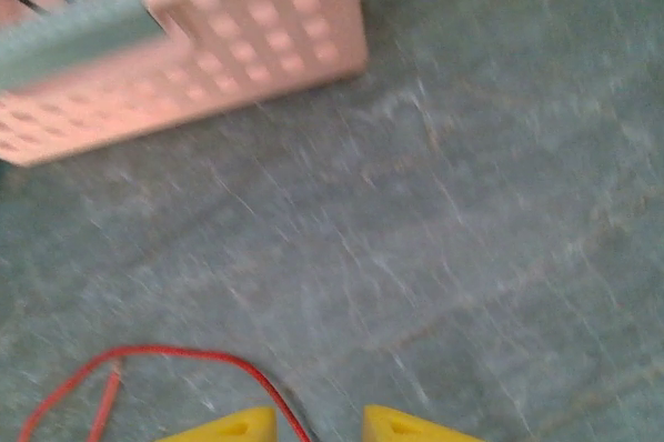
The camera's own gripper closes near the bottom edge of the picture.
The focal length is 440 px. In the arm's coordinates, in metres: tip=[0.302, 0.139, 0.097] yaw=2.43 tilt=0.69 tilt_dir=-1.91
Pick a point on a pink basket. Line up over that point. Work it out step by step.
Pink basket: pixel (227, 54)
Spot straight below the gripper: (380, 388)
Gap right in the image ≈ -0.048 m
Gap up in the image ≈ 0.125 m
Image right, in the arm's axes = (cos(yaw), sin(yaw)) = (cos(2.43), sin(2.43)) = (-0.757, 0.653)
Image up, in the arm's axes = (-sin(yaw), cos(yaw)) = (-0.653, -0.757)
Move = gap right × image right + gap up × image up = -0.048 × (-0.757, 0.653) + 0.125 × (-0.653, -0.757) = (-0.045, -0.126) m
Target = tip + move = (0.302, 0.139) + (-0.045, -0.126) = (0.257, 0.013) m
Length of the move = √((-0.045)² + (-0.126)²) = 0.134 m
Already lined up (within 0.02 m)? 0.134 ≥ 0.02, so no
